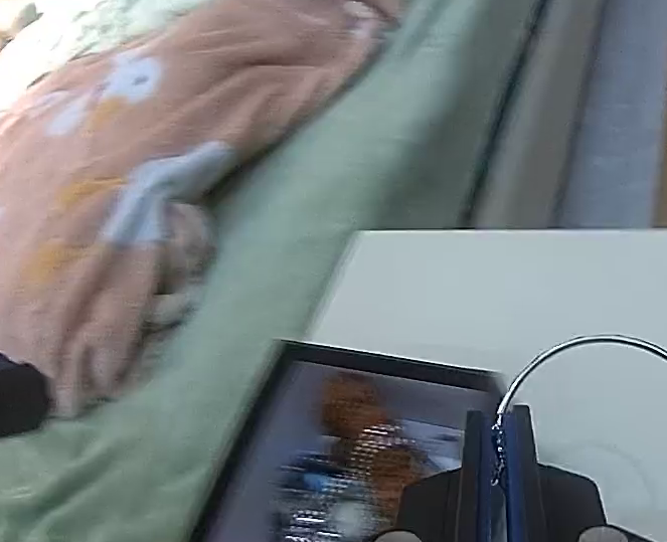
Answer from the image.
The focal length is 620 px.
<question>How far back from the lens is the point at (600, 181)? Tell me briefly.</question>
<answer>Looks like 94.5 centimeters.</answer>
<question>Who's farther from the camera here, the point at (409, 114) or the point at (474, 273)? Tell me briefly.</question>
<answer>The point at (409, 114) is the more distant one.</answer>
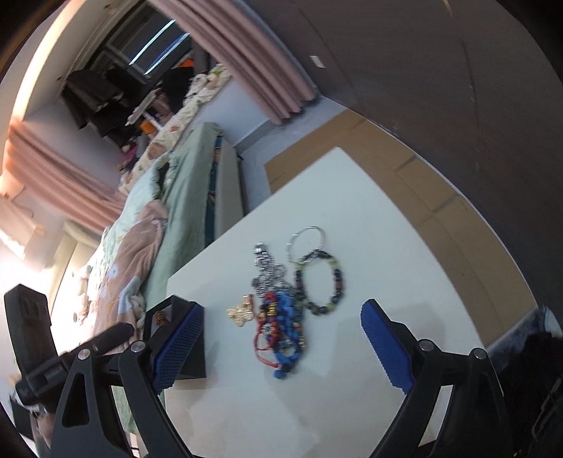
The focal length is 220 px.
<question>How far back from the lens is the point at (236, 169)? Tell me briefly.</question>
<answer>Looks like 135.1 centimeters.</answer>
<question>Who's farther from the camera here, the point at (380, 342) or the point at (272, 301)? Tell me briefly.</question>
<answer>The point at (272, 301) is the more distant one.</answer>
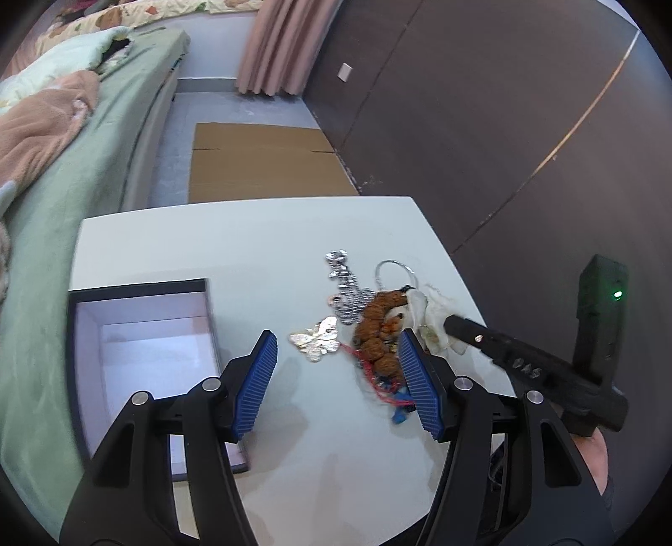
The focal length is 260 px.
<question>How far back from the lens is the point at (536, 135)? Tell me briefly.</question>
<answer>Looks like 42.2 centimeters.</answer>
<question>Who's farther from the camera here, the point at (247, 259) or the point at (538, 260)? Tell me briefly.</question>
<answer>The point at (538, 260) is the more distant one.</answer>
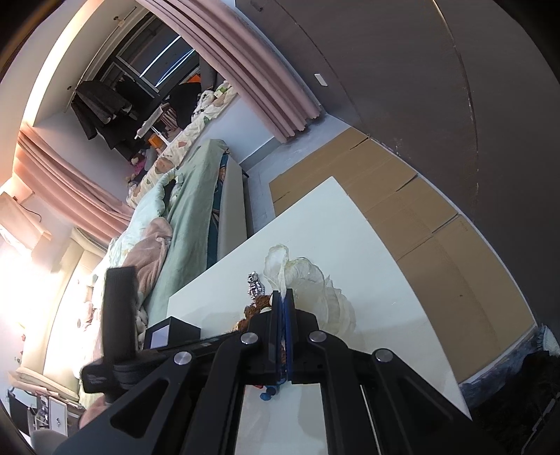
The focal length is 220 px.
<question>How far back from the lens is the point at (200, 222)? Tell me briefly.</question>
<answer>Looks like 77.9 centimeters.</answer>
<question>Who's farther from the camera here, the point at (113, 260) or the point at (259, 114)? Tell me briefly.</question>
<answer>The point at (259, 114) is the more distant one.</answer>
